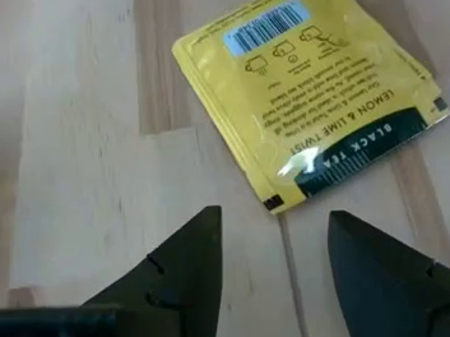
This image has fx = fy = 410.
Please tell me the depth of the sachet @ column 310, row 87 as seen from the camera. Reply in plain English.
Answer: 13.1 cm or so.
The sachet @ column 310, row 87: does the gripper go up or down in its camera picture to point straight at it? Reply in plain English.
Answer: Up, in its own frame.
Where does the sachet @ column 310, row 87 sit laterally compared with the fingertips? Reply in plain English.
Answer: My estimate is 1.1 cm right.
